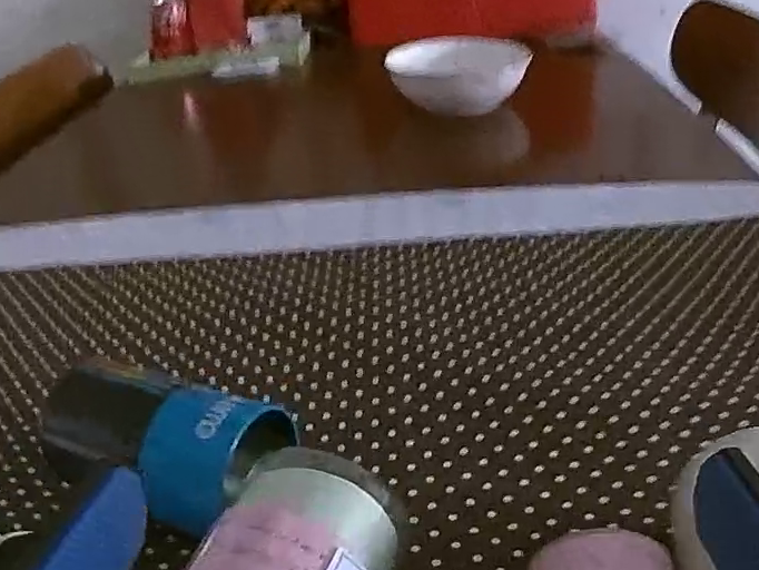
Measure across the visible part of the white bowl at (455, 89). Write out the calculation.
Actual span ~ 14.9 cm
Edge pixels: (388, 72), (521, 80)
Apparent span = sqrt((521 - 388)**2 + (80 - 72)**2) = 133 px
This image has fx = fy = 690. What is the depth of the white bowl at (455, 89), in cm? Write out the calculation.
Distance from the camera = focal length * actual span / apparent span = 690 * 14.9 / 133 = 77.3 cm
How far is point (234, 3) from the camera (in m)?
1.090
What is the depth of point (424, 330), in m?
0.413
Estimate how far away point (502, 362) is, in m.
0.381
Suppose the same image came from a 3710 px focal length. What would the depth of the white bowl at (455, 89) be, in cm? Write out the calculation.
Distance from the camera = focal length * actual span / apparent span = 3710 * 14.9 / 133 = 415.6 cm
